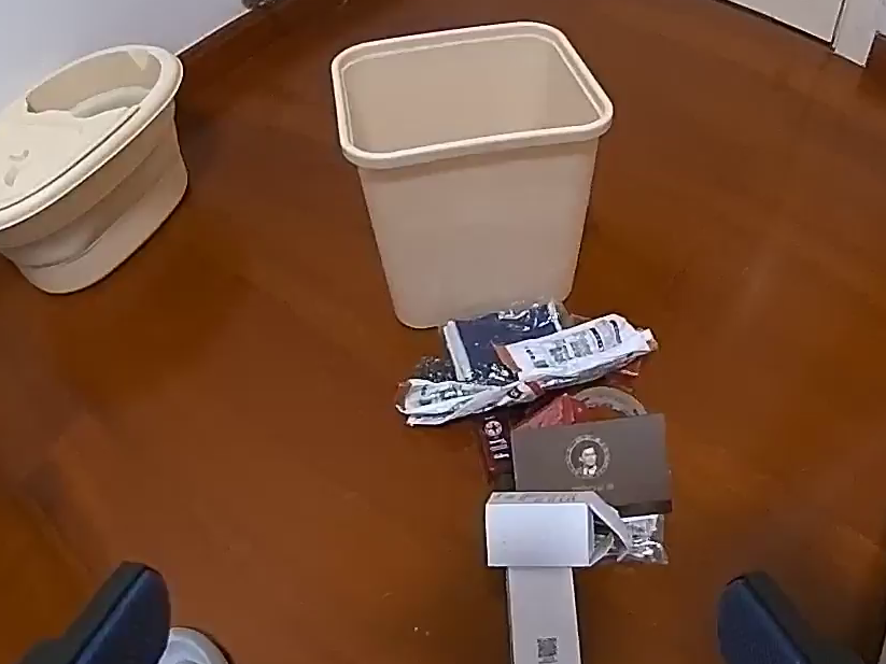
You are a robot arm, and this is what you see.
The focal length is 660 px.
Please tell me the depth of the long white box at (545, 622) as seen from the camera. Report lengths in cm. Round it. 50 cm
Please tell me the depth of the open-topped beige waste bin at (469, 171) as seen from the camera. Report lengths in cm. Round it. 54 cm
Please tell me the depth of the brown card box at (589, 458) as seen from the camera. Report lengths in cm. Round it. 56 cm
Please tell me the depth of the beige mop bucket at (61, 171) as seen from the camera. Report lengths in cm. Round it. 66 cm
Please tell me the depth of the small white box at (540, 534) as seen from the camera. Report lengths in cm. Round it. 52 cm
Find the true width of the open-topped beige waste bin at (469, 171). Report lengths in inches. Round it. 8 in
